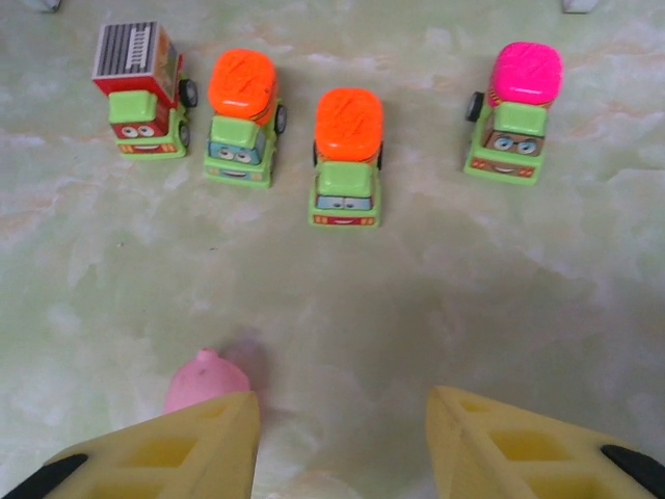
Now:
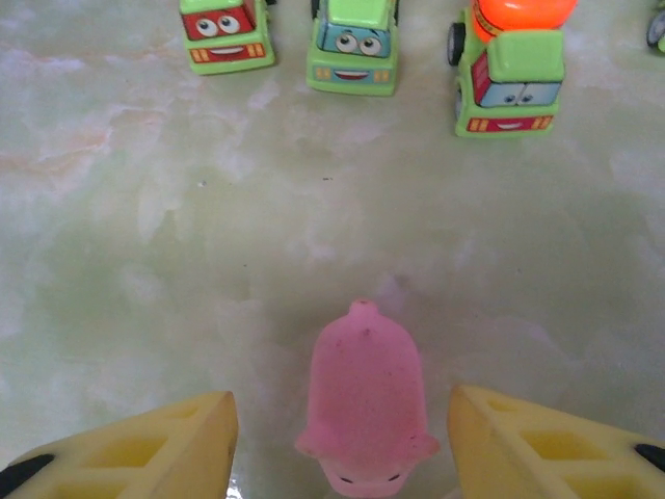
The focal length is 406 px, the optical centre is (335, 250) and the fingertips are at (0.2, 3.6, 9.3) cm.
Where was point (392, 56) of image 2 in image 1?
[264, 163]
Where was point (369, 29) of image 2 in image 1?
[239, 147]
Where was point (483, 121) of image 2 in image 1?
[323, 217]
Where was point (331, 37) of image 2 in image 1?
[214, 150]
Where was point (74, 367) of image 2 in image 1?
[4, 382]
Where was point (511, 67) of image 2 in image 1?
[331, 185]
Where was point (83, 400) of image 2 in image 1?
[8, 409]
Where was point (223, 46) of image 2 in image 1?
[143, 144]
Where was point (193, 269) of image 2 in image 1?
[104, 312]
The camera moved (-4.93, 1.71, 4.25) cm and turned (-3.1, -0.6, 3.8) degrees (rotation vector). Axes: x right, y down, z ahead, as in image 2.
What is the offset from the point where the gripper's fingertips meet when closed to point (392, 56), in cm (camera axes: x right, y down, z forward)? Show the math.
In image 1: (264, 163)
Lens distortion: small
Corrected for the turn = (264, 163) rotated by (3.1, 0.6, -3.8) degrees = (261, 145)
Disparity in x = 261 − 392 = -131 px
Pixels from centre = 261 − 335 = -74 px
Depth = (focal length × move right − pixels from centre × move ahead) / disparity = (406 × (-4.93) − (-74) × 4.25) / (-131) = (-2001.58 − (-314.5)) / (-131) = -1687.08 / (-131) = 12.9 cm
Right of the camera = (x − centre x) × depth / focal length = (392 − 335) × 12.9 / 406 = 1.8 cm
Down from the camera = (y − centre y) × depth / focal length = (56 − 250) × 12.9 / 406 = -6.2 cm
Offset = (right, down, depth) − fingertips = (1.8, -6.2, 12.9) − (0.2, 3.6, 9.3) = (1.6, -9.8, 3.6) cm
Would the fingertips close on that exact spot? no
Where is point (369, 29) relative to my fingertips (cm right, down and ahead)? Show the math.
In image 1: (239, 147)
Lens distortion: small
Corrected for the turn = (239, 147) rotated by (3.1, 0.6, -3.8) degrees = (235, 130)
Disparity in x = 235 − 369 = -134 px
Pixels from centre = 235 − 335 = -100 px
Depth = (focal length × move right − pixels from centre × move ahead) / disparity = (406 × (-4.93) − (-100) × 4.25) / (-134) = (-2001.58 − (-425)) / (-134) = -1576.58 / (-134) = 11.8 cm
Right of the camera = (x − centre x) × depth / focal length = (369 − 335) × 11.8 / 406 = 1.0 cm
Down from the camera = (y − centre y) × depth / focal length = (29 − 250) × 11.8 / 406 = -6.4 cm
Offset = (right, down, depth) − fingertips = (1.0, -6.4, 11.8) − (0.2, 3.6, 9.3) = (0.8, -10.0, 2.5) cm
Would the fingertips close on that exact spot? no
